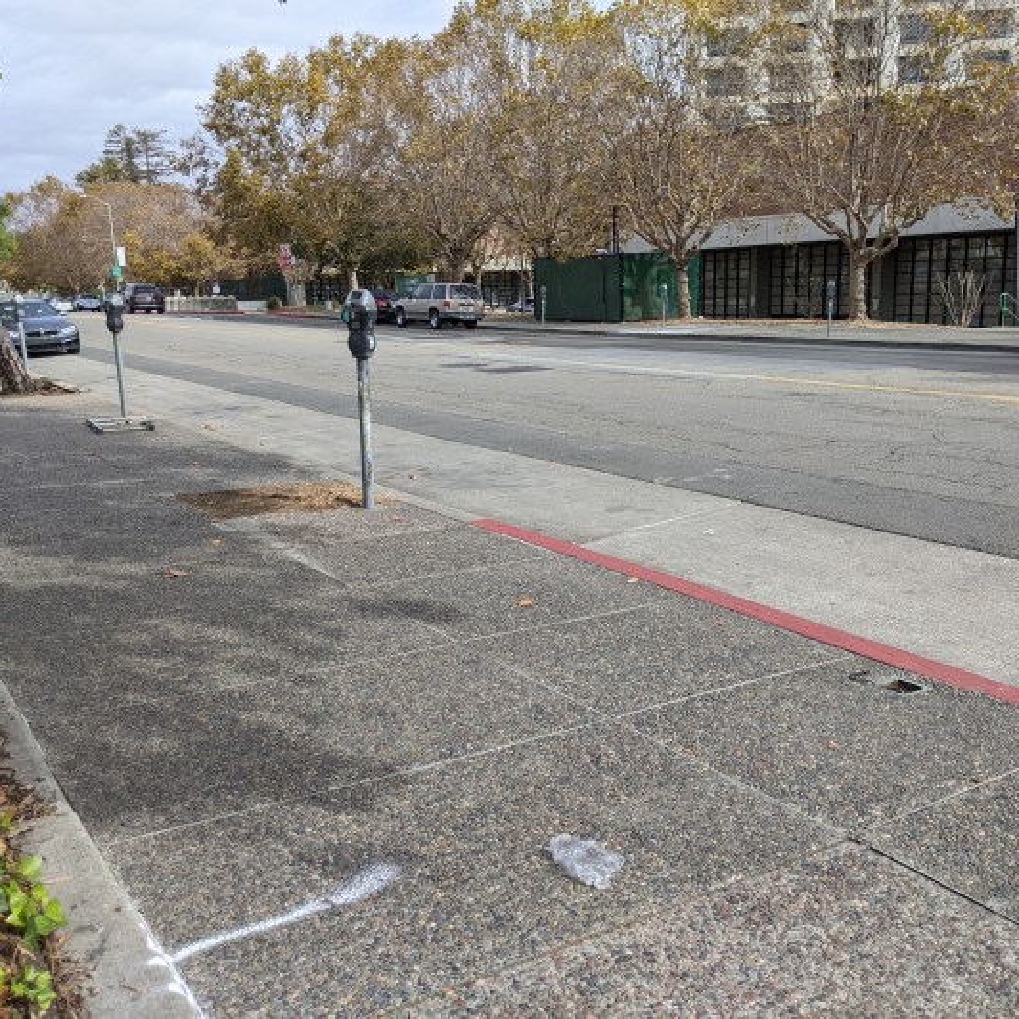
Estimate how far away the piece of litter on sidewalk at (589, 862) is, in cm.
346.7
